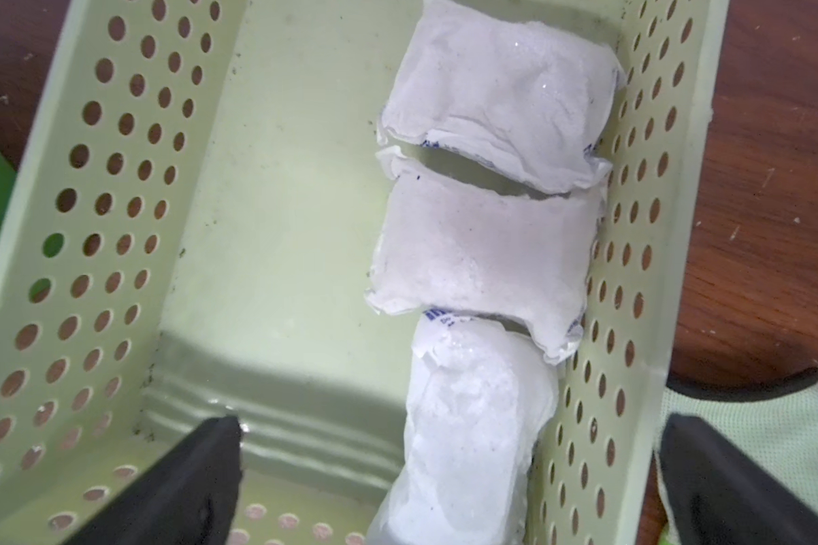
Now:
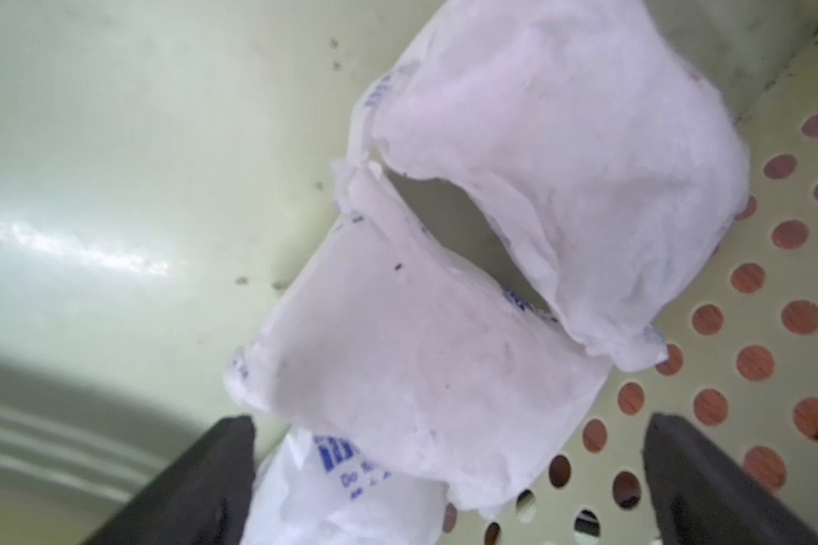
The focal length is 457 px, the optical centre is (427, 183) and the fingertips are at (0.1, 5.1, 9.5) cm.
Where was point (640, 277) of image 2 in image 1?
[555, 125]
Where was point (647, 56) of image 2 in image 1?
[485, 25]
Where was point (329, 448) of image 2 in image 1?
[431, 312]
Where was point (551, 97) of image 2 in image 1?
[455, 69]
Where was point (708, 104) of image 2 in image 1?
[532, 27]
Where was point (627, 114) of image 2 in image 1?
[490, 52]
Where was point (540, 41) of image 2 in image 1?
[434, 48]
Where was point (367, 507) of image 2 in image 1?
[463, 334]
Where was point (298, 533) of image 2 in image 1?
[427, 370]
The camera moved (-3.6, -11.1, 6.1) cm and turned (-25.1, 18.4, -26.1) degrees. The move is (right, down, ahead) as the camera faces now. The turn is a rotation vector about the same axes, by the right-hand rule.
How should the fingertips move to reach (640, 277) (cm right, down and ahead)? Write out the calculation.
In image 1: (555, 125)
Lens distortion: small
Corrected for the turn = (555, 125) rotated by (25.1, -18.4, 26.1) degrees = (477, -52)
Disparity in y = -52 - 277 = -329 px
Pixels from centre = -52 - 183 = -235 px
Depth = (focal length * move down - pixels from centre * move ahead) / disparity = (457 * (-11.1) - (-235) * 6.1) / (-329) = (-5072.7 - (-1433.5)) / (-329) = -3639.2 / (-329) = 11.1 cm
Right of the camera ~ 5.2 cm
Down from the camera ~ 2.1 cm
Offset = (right, down, depth) - fingertips = (5.2, 2.1, 11.1) - (0.1, 5.1, 9.5) = (5.1, -3.0, 1.6) cm
Between the fingers? no
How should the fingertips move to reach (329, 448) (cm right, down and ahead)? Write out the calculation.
In image 1: (431, 312)
Lens distortion: small
Corrected for the turn = (431, 312) rotated by (25.1, -18.4, 26.1) degrees = (270, 68)
Disparity in y = 68 - 448 = -380 px
Pixels from centre = 68 - 183 = -115 px
Depth = (focal length * move down - pixels from centre * move ahead) / disparity = (457 * (-11.1) - (-115) * 6.1) / (-380) = (-5072.7 - (-701.5)) / (-380) = -4371.2 / (-380) = 11.5 cm
Right of the camera ~ -2.5 cm
Down from the camera ~ 6.2 cm
Offset = (right, down, depth) - fingertips = (-2.5, 6.2, 11.5) - (0.1, 5.1, 9.5) = (-2.6, 1.1, 2.0) cm
Between the fingers? no
